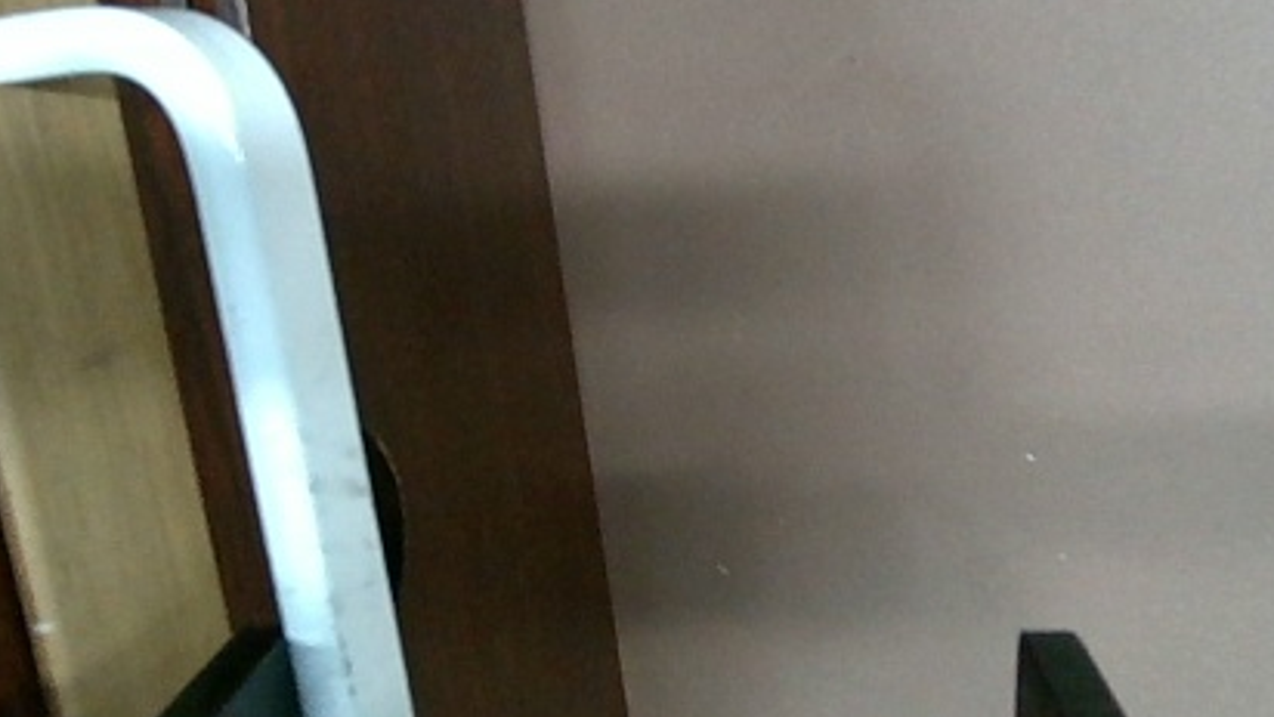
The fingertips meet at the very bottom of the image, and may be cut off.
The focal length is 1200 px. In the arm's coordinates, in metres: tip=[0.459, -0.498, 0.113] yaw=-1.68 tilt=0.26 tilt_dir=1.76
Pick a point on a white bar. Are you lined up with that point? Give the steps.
White bar: at (313, 542)
Spot straight below the gripper: (826, 419)
Gap right in the picture ≈ -0.029 m
Gap up in the picture ≈ 0.034 m (measured in the arm's xy plane; from this camera angle, the point appears below the landing spot)
Picture right, in the arm's axes = (cos(yaw), sin(yaw)) = (cos(-1.68), sin(-1.68)) = (-0.109, -0.994)
Picture up, in the arm's axes = (-sin(yaw), cos(yaw)) = (0.994, -0.109)
Move = gap right × picture right + gap up × picture up = -0.029 × (-0.109, -0.994) + 0.034 × (0.994, -0.109) = (0.037, 0.025) m
New position = tip + move = (0.459, -0.498) + (0.037, 0.025) = (0.496, -0.473) m
Distance to move = √(0.037² + 0.025²) = 0.045 m
Lined up (within 0.02 m)? 0.045 ≥ 0.02, so no
